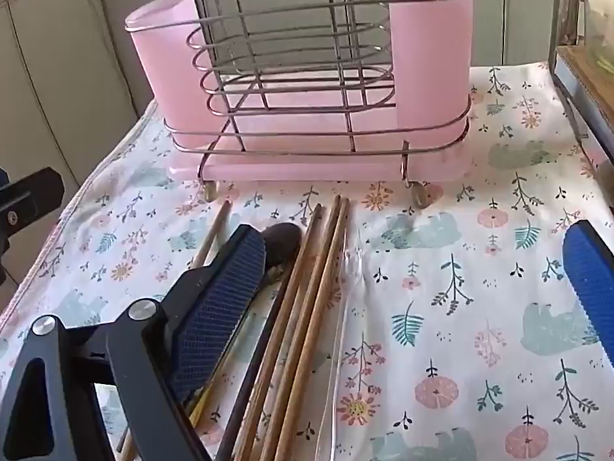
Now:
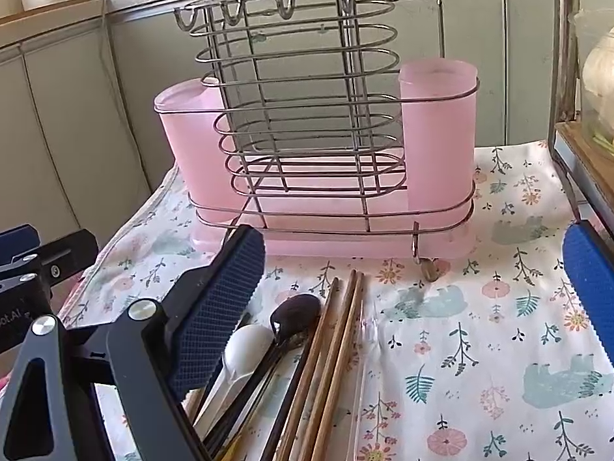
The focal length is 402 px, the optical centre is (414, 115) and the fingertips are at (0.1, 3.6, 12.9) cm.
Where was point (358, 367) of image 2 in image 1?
[340, 305]
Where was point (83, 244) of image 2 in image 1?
[44, 184]
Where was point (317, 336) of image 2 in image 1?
[296, 270]
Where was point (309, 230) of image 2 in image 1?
[290, 151]
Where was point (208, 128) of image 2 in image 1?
[181, 43]
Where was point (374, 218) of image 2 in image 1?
[359, 136]
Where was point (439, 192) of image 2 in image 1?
[432, 106]
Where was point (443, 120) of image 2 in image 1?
[436, 24]
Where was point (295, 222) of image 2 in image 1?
[275, 142]
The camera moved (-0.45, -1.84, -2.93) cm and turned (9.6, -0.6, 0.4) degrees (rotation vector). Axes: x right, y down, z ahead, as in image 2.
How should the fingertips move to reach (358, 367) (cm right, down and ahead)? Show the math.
Same point in image 1: (340, 305)
Lens distortion: too large to triangulate
Depth ≈ 23.8 cm
Right of the camera ≈ -3.9 cm
Down from the camera ≈ 17.5 cm
From the fingertips = (right, down, depth) - fingertips = (-3.9, 17.5, 23.8) - (0.1, 3.6, 12.9) = (-4.0, 13.9, 10.9) cm
Between the fingers? no
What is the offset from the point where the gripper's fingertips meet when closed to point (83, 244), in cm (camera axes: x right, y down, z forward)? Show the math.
Same point in image 1: (44, 184)
Lens distortion: too large to triangulate
Depth ≈ 13.9 cm
Right of the camera ≈ -16.2 cm
Down from the camera ≈ 6.3 cm
From the fingertips = (right, down, depth) - fingertips = (-16.2, 6.3, 13.9) - (0.1, 3.6, 12.9) = (-16.3, 2.7, 1.0) cm
Between the fingers? no
